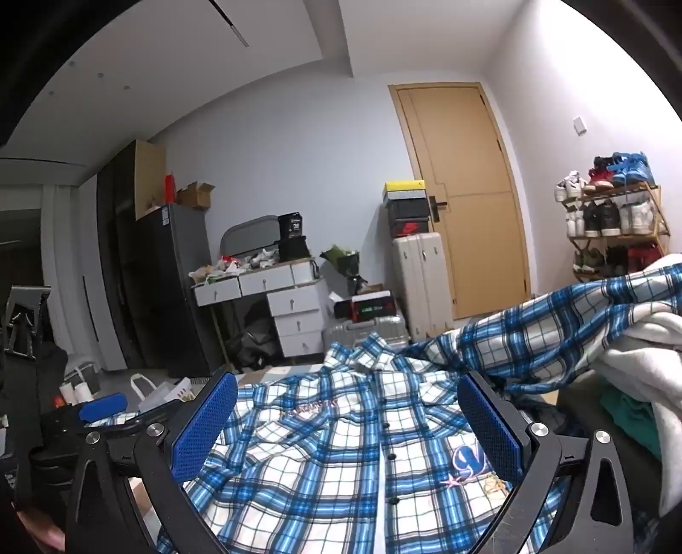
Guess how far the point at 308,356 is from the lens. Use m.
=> 1.667 m.
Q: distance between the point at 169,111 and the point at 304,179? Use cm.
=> 155.8 cm.
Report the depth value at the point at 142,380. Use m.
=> 0.881 m.
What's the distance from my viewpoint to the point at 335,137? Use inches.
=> 68.5 in.
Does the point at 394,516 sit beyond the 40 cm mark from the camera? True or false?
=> False.
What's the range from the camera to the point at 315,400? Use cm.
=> 48.1 cm.
